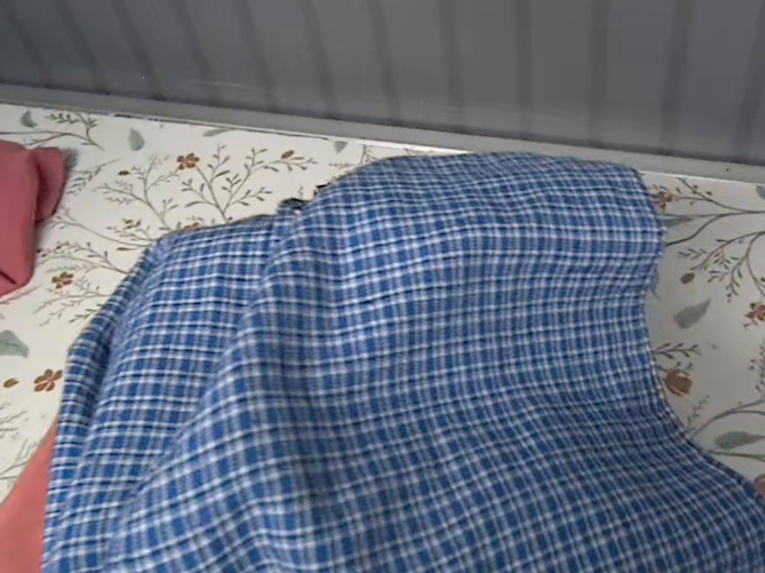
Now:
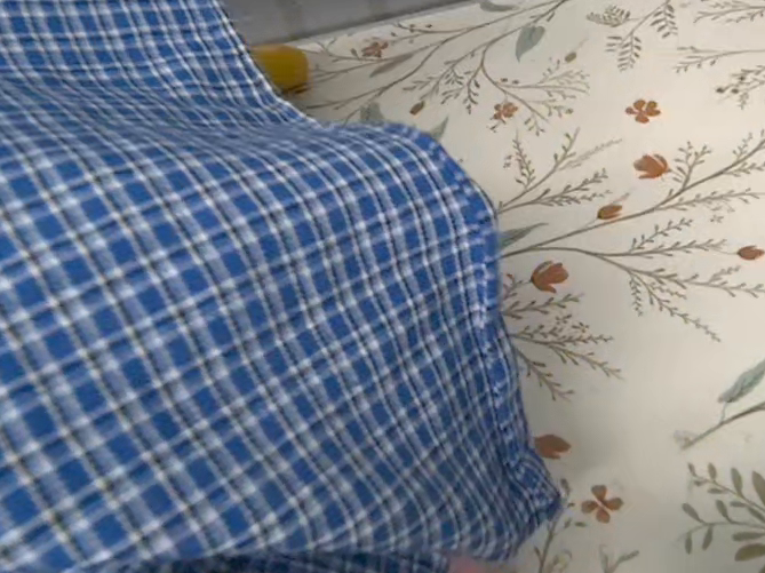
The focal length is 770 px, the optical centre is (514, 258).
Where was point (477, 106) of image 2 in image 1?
[736, 298]
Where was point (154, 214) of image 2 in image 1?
[640, 571]
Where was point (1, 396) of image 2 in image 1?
out of view
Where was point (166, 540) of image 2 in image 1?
out of view
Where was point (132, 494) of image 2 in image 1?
out of view
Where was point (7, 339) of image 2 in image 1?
out of view
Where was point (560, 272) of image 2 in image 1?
out of view
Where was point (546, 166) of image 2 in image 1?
out of view
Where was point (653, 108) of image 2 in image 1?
out of view
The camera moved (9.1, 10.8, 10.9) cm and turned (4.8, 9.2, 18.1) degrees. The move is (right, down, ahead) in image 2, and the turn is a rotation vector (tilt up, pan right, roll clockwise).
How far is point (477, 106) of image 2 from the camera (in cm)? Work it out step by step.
Same point in image 1: (736, 298)
Lens distortion: small, but non-square pixels can throw off triangulation
Estimated depth ≈ 40.6 cm
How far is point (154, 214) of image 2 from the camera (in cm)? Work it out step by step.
Same point in image 1: (640, 571)
Lens distortion: small, but non-square pixels can throw off triangulation
Estimated depth ≈ 12.8 cm
